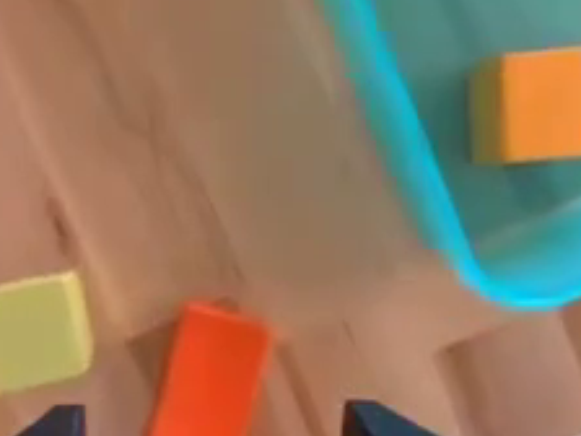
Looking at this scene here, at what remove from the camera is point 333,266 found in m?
0.28

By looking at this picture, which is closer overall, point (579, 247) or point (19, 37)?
point (19, 37)

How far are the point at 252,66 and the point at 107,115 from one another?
0.161 ft

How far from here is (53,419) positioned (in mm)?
95

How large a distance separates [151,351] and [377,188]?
91 mm

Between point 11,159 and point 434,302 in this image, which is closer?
point 11,159

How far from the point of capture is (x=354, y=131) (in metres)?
0.28

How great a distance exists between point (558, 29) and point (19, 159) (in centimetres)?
17.6

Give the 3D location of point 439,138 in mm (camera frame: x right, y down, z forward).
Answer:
(46, -25, 285)

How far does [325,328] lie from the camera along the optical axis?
282 millimetres

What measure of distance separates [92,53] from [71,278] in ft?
0.24

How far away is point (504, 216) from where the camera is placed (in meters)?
0.29

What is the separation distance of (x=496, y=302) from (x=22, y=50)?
175 mm

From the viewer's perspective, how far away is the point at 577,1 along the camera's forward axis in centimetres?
28.9

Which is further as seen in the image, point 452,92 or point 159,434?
point 452,92

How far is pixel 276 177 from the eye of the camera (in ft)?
0.91

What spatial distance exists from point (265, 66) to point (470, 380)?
12.3 cm

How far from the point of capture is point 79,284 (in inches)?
10.63

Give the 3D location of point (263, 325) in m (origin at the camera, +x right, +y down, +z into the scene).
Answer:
(-0.009, 0.034, 0.265)

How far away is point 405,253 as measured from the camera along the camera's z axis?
0.28 metres

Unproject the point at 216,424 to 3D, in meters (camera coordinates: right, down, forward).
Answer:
(-0.023, 0.065, 0.263)
